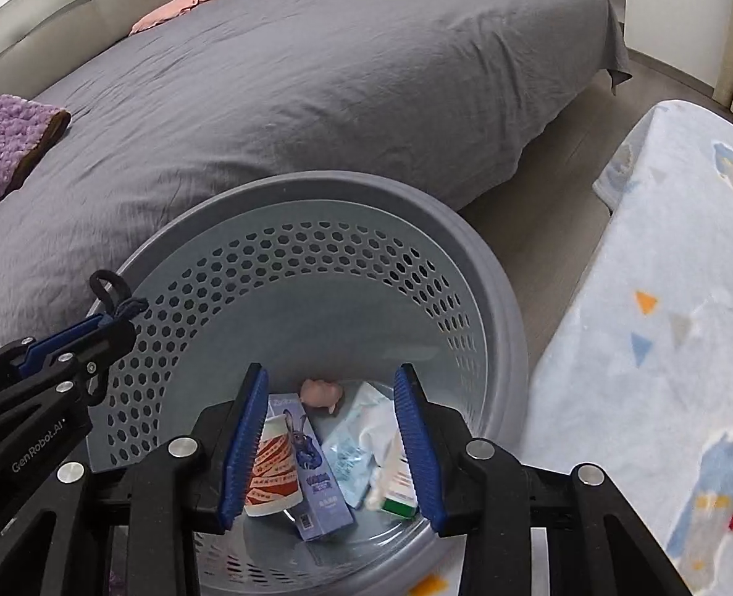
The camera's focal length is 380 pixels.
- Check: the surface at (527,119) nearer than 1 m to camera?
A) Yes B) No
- A
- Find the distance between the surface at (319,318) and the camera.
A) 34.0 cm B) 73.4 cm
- A
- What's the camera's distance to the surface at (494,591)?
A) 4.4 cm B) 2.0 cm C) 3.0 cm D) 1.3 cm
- A
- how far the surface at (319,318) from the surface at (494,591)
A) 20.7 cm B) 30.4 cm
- B
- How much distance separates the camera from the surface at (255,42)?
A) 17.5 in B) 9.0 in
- A
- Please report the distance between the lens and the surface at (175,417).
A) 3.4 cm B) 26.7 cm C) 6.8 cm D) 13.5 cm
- B
